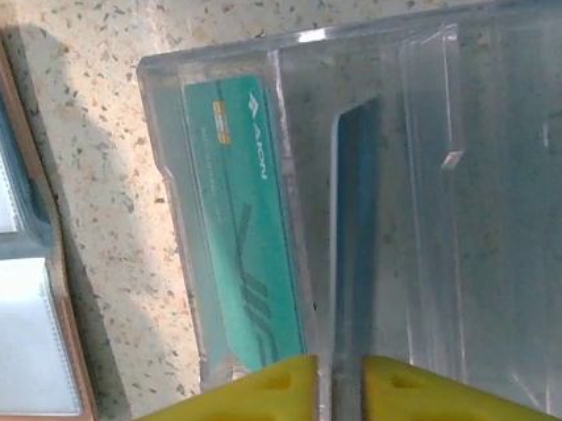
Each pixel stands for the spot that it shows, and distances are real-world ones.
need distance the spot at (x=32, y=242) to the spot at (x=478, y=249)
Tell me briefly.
~14.5 centimetres
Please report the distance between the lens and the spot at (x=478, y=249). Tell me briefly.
Depth: 14.5 centimetres.
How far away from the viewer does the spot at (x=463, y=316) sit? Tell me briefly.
Maybe 15.1 centimetres.
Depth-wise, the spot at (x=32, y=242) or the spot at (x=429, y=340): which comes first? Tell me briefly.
Pretty sure it's the spot at (x=429, y=340).
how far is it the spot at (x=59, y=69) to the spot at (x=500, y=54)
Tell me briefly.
About 13.7 centimetres, straight-line.
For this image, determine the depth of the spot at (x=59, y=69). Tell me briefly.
Maybe 17.3 centimetres.
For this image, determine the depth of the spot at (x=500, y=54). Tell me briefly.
Looks like 12.9 centimetres.
